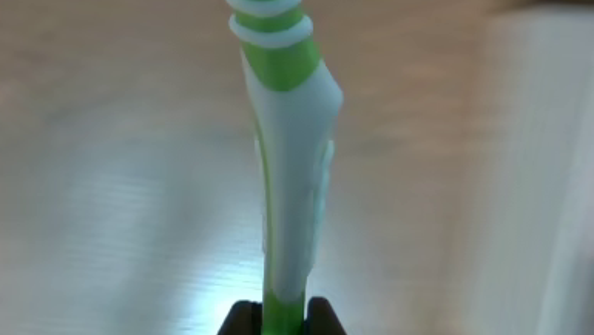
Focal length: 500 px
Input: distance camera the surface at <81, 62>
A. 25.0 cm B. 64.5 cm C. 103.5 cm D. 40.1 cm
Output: A
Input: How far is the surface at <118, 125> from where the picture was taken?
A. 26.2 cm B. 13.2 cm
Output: A
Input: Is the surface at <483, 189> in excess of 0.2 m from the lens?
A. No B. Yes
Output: B
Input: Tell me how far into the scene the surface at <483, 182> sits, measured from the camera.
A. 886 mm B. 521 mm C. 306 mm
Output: C
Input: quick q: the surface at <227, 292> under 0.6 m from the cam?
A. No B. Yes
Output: B
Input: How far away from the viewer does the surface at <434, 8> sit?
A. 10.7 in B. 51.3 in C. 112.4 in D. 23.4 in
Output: A
